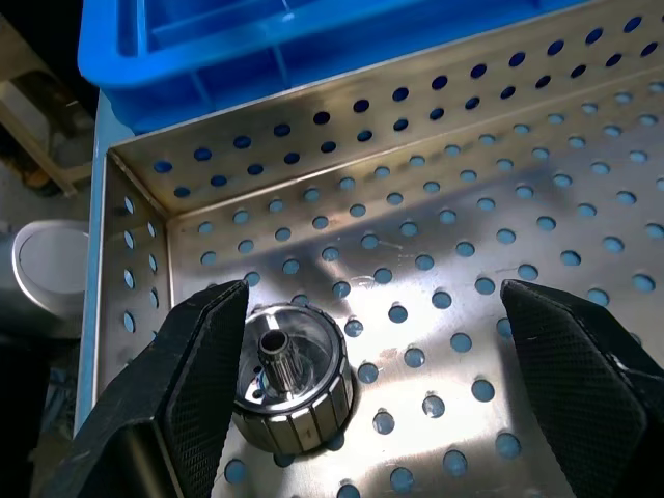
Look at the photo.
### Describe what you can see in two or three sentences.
A shiny metal tray with rows of round holes holds a round metal part with a ribbed outer edge and a raised post in its centre. Black gripper fingers reach in from the bottom of the view, spread open, with the part close to the left one. A blue plastic container sits beyond the tray, and the background on the left is dark and cluttered.

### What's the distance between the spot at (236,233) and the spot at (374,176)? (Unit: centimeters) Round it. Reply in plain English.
6 centimeters

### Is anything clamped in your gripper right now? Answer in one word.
No

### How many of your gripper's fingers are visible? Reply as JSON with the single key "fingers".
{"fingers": 2}

